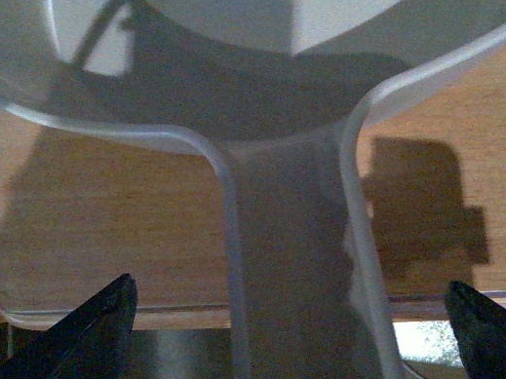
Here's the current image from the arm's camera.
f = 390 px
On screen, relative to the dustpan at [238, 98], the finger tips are lower.
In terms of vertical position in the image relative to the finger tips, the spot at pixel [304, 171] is further up.
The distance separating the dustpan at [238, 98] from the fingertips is 4 in.
